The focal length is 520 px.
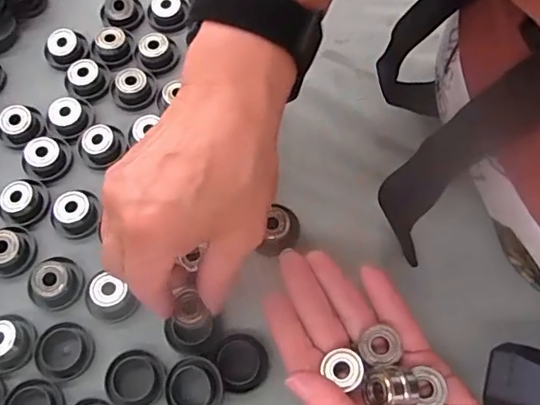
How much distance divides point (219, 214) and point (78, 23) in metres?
0.259

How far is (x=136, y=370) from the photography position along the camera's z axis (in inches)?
11.26

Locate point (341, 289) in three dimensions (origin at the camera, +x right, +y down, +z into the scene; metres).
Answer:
(0.038, 0.046, 0.276)

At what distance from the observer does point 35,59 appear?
38.7cm

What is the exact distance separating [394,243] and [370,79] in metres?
0.122

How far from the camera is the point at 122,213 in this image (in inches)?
8.39

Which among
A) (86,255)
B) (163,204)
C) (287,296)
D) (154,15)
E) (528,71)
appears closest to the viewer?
(163,204)

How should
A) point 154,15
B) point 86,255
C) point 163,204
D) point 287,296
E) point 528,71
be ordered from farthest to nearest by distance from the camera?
point 154,15 > point 86,255 > point 287,296 > point 528,71 > point 163,204

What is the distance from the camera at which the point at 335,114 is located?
0.358m

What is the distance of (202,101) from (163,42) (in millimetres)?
169

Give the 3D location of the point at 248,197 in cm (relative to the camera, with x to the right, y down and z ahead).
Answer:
(-1.0, -0.2, 22.6)

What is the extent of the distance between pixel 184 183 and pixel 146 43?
7.79 inches

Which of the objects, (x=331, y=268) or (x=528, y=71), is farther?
(x=331, y=268)

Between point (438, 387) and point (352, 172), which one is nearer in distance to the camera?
point (438, 387)

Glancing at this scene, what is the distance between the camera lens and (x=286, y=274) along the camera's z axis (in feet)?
0.925

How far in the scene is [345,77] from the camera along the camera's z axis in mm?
371

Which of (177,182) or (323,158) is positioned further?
(323,158)

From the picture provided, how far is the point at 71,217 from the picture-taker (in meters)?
0.316

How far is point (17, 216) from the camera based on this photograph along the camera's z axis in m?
0.323

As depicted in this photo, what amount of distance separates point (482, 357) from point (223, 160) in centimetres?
19.0

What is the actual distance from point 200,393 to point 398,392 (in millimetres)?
105

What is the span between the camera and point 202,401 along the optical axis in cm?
27.5

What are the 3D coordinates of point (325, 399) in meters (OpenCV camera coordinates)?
(0.025, 0.090, 0.236)
